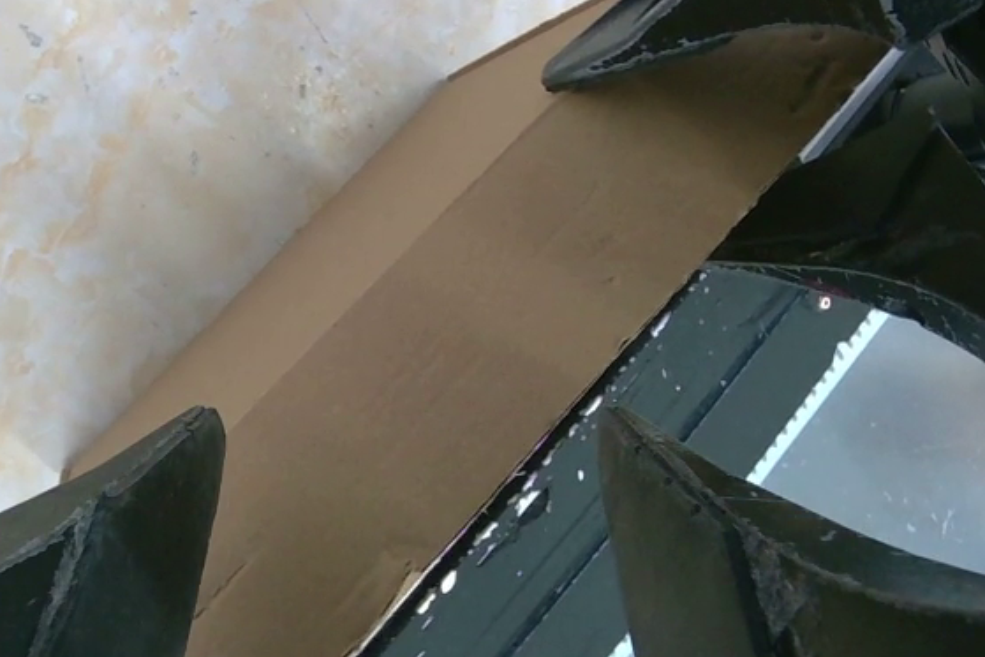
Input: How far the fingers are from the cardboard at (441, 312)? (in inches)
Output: 1.5
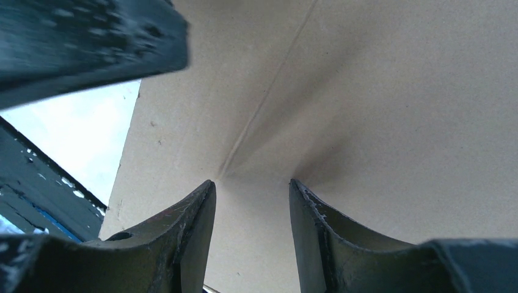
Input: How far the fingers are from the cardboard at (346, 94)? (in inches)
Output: 2.7
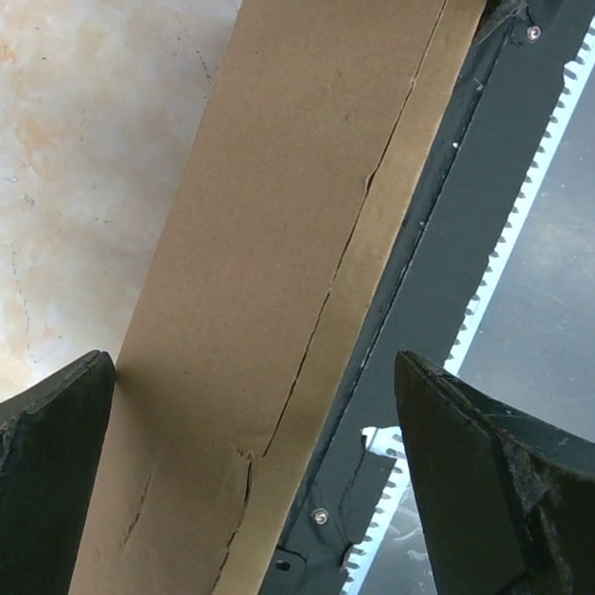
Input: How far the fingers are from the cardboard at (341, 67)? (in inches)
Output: 3.1
